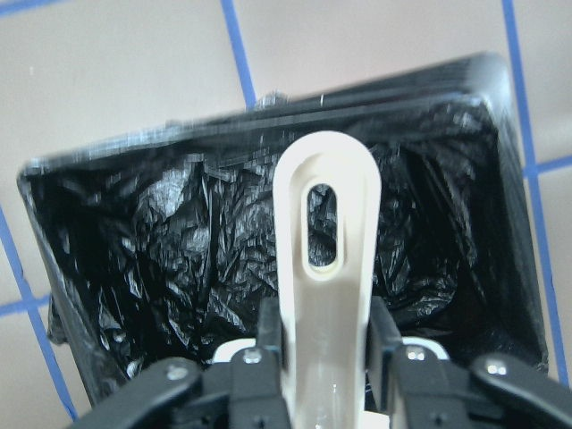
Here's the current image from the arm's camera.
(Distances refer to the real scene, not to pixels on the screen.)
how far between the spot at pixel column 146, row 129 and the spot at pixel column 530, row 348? Best guess: 34.6 cm.
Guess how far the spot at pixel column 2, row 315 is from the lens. I'd estimate 38.6 cm.
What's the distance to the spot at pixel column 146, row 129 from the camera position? It's roughly 36.1 cm from the lens.
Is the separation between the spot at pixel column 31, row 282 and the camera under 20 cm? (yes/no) No
